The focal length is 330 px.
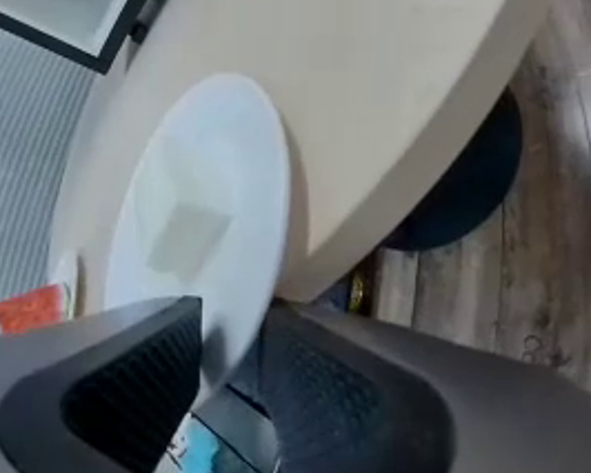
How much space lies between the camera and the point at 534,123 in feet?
2.15

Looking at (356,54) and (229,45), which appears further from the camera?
(229,45)

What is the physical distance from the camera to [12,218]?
76.1 cm

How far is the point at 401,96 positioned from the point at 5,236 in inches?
42.16

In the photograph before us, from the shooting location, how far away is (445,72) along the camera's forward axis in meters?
0.08

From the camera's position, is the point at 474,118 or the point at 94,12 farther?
the point at 94,12

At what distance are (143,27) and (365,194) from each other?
0.44 m

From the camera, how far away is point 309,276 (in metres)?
0.13

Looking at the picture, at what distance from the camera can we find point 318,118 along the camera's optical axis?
0.11 m

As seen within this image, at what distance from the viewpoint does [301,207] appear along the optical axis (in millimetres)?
122

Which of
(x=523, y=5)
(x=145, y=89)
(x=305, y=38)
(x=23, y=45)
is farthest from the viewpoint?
(x=23, y=45)

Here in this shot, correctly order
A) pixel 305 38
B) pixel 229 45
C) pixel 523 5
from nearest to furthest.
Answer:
pixel 523 5 < pixel 305 38 < pixel 229 45

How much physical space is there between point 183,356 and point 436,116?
10.3cm

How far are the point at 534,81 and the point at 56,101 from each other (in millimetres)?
1299

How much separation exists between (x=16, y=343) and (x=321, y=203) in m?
0.09

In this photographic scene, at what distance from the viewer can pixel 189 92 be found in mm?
156

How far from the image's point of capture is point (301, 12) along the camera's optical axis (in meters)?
0.13

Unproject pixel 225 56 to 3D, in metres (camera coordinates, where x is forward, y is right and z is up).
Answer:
(0.173, -0.039, 0.104)

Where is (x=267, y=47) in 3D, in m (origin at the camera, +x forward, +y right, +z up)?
(0.142, -0.011, 0.089)

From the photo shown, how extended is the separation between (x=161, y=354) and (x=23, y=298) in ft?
0.92

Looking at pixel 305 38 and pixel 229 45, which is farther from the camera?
pixel 229 45

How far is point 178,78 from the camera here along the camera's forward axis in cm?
22.5

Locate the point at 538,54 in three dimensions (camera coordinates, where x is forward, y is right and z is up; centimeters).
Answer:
(64.2, 59.3, 38.0)
